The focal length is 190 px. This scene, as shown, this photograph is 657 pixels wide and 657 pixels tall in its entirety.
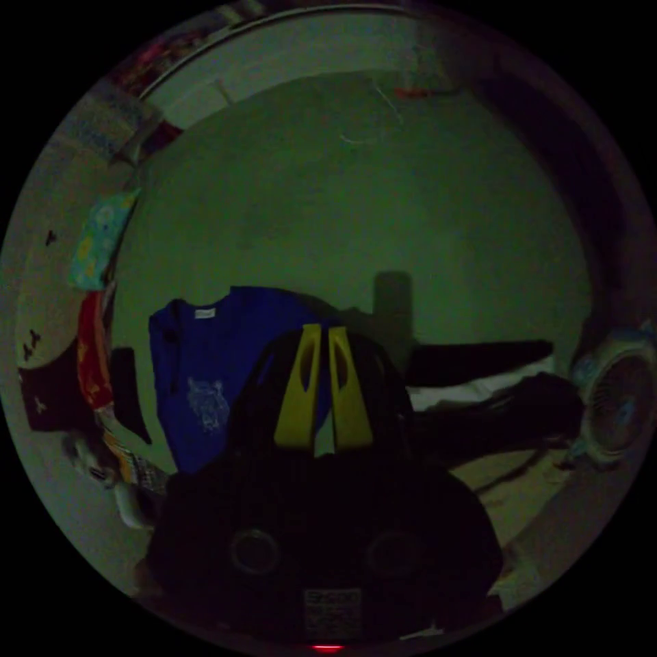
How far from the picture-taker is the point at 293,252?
0.340 metres

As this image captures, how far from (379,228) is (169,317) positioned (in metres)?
0.534

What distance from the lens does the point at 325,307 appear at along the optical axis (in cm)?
32.3

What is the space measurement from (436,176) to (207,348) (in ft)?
2.064

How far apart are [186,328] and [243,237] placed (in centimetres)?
25.1

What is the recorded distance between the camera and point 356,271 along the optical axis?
315 millimetres

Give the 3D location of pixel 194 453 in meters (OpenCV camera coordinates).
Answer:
(-0.360, 0.330, 0.388)

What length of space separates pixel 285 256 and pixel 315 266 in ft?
0.220

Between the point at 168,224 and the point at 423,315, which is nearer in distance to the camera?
the point at 423,315

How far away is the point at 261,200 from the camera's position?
365 millimetres

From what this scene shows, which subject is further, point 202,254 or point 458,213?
point 202,254

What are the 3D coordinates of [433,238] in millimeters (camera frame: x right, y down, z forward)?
(196, -171, 293)

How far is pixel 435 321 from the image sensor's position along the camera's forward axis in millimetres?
291

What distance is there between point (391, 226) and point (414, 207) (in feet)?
0.233

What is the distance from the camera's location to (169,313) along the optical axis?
1.315 ft

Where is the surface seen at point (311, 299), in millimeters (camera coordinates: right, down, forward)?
(-25, -58, 328)

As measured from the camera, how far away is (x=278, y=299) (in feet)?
1.082

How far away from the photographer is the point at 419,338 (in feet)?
0.969

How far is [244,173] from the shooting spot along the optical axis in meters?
0.387

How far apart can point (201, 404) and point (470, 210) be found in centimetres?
73.4
